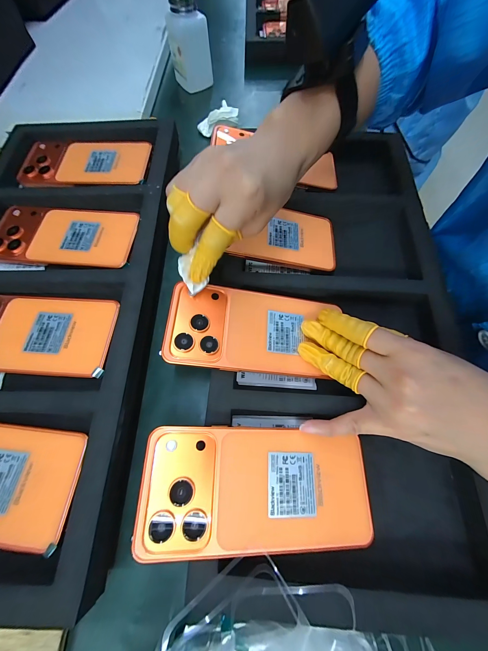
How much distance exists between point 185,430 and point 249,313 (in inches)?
4.27

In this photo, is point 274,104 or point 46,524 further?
point 274,104

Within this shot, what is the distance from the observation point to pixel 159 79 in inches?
15.62

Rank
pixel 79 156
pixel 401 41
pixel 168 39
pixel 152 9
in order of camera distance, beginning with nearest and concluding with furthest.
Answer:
pixel 401 41 → pixel 79 156 → pixel 168 39 → pixel 152 9

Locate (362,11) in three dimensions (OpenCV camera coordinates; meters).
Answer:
(0.078, -0.207, 0.157)

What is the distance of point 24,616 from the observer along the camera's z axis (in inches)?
5.50

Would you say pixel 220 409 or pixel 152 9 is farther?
pixel 152 9

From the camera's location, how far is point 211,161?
161 millimetres

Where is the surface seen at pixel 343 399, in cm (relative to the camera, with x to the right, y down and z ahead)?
(8.1, 6.0, 19.3)

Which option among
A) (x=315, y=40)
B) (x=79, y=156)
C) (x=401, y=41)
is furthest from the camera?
(x=79, y=156)

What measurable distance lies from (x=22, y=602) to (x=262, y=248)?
307 millimetres

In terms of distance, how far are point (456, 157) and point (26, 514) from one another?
1.74 metres

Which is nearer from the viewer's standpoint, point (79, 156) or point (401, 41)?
point (401, 41)

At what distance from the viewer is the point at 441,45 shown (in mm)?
175

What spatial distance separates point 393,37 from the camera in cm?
17.8

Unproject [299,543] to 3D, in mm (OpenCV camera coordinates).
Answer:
(37, 145, 158)

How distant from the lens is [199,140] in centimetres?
37.3

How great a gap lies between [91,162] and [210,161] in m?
0.24

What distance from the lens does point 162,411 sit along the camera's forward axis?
224mm

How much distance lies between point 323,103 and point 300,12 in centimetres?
5.4

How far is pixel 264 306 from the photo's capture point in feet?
0.73

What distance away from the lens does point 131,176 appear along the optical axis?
29.6 centimetres

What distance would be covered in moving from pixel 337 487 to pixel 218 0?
895 mm
